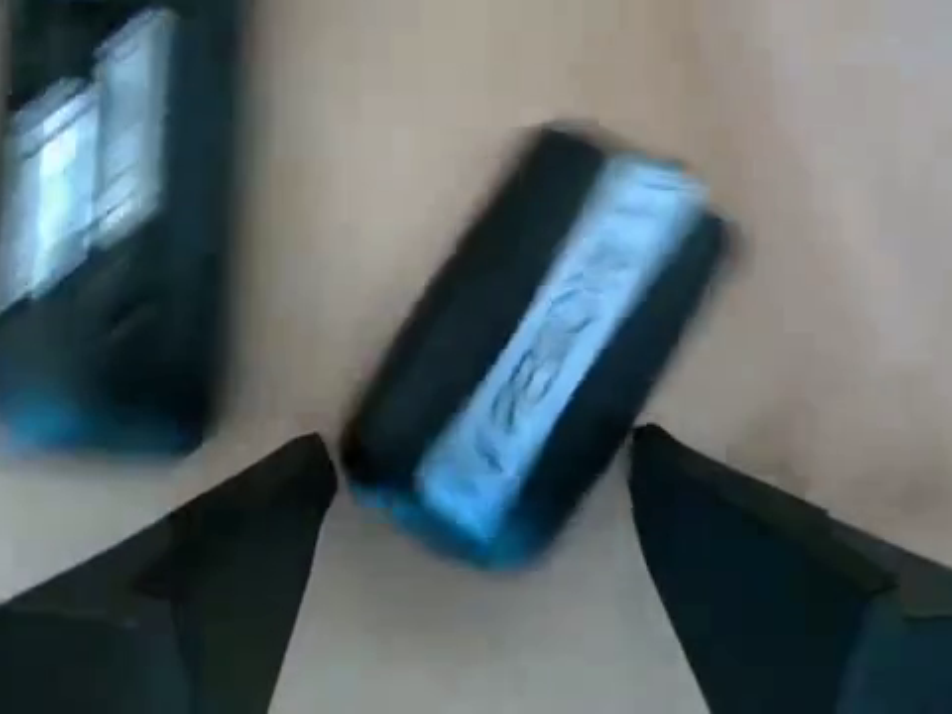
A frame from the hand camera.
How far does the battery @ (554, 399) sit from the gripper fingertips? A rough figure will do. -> Approximately 1 in.
